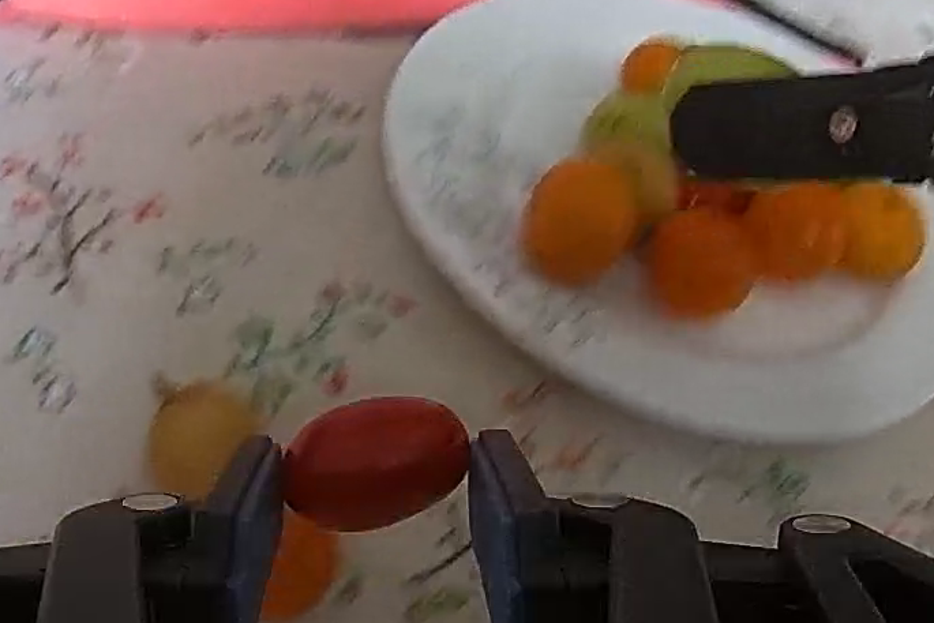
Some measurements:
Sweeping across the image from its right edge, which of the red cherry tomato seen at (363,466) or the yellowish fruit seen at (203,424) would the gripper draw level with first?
the red cherry tomato
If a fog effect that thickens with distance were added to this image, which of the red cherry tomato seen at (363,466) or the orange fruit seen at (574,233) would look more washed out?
the orange fruit
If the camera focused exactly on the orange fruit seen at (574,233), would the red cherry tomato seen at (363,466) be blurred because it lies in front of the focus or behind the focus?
in front of the focus
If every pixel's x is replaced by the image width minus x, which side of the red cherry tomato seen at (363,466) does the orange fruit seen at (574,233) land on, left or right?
left
